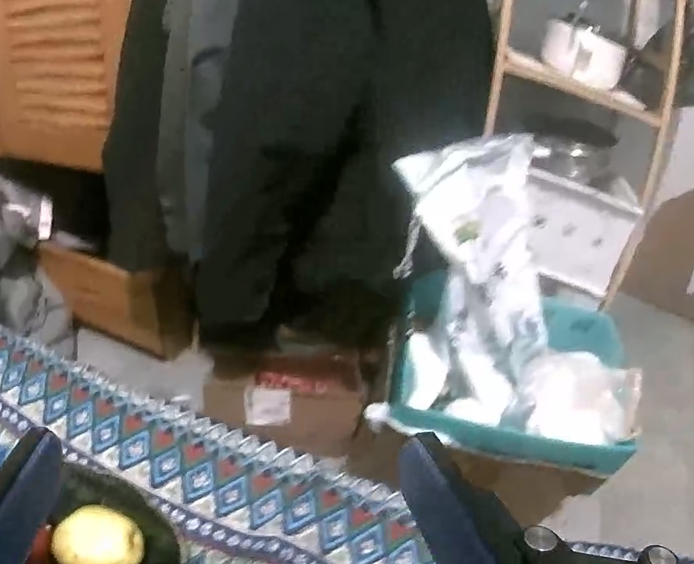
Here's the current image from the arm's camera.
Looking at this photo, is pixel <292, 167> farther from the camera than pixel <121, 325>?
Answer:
No.
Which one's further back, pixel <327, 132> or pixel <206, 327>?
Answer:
pixel <206, 327>
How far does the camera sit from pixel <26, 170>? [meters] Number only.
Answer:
0.895
